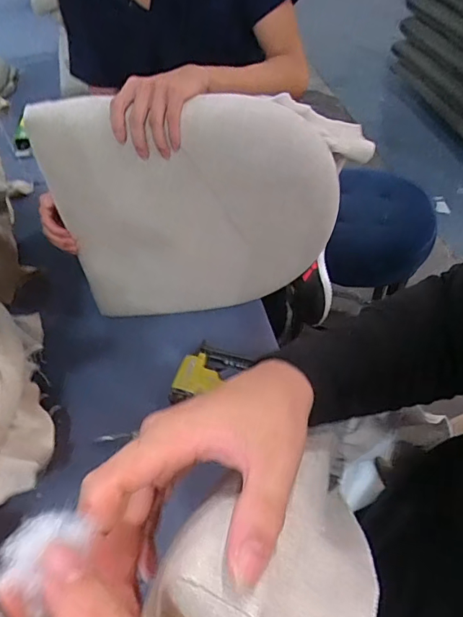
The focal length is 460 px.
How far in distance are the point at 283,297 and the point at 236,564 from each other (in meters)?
0.93

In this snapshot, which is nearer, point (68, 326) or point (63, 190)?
point (63, 190)

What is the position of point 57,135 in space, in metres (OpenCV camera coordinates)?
(-0.232, -0.231, 0.619)

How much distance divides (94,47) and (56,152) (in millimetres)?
493

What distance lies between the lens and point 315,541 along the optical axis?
0.24 meters

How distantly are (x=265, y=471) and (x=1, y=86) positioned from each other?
1687 mm

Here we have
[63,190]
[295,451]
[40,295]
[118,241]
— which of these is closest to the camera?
[295,451]

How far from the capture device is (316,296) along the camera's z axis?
43.59 inches

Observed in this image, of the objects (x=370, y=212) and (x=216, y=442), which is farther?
(x=370, y=212)

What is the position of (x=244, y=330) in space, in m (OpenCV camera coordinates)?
(0.026, 0.045, 0.951)

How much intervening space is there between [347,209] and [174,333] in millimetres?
670

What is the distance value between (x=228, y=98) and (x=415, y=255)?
94.7cm

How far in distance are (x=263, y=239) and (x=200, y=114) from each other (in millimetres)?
240

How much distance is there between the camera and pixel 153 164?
0.65 meters

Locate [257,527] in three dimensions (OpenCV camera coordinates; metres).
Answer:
(0.012, 0.098, 0.207)

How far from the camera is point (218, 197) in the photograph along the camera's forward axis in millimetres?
700

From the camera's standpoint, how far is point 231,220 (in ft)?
2.44

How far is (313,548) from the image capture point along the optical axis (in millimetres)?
234

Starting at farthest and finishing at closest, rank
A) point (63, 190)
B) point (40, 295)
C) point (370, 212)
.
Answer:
point (370, 212) → point (40, 295) → point (63, 190)

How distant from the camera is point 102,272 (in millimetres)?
827

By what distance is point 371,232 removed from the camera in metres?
1.36

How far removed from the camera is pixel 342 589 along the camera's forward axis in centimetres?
22.8

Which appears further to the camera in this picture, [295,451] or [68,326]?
[68,326]
